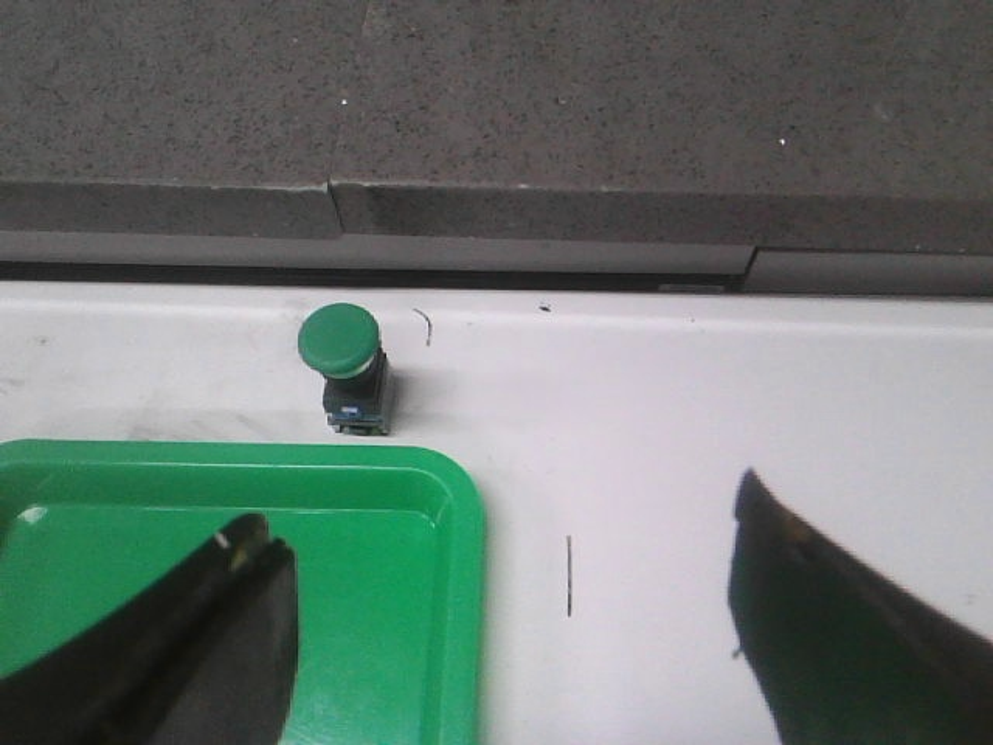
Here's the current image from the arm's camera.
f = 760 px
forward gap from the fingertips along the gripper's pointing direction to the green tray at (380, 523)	0.23 m
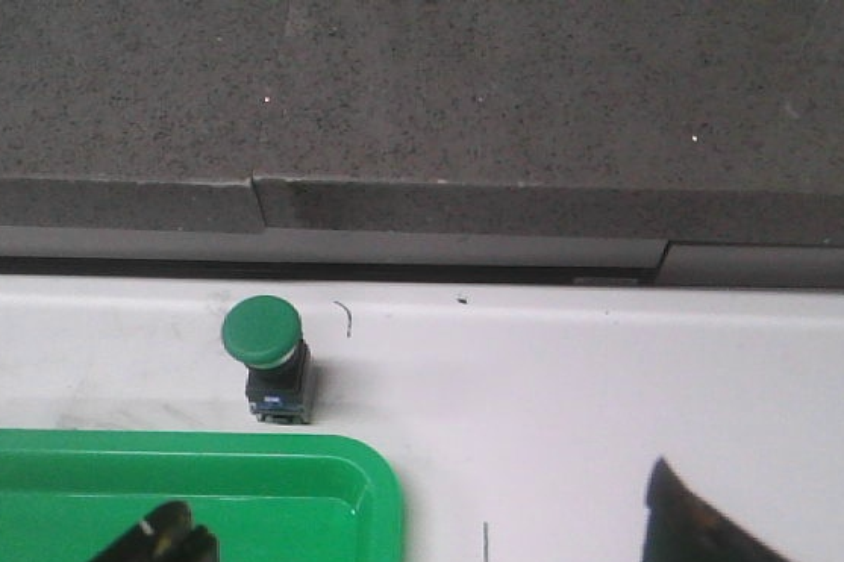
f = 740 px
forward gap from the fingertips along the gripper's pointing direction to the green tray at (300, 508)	0.23 m
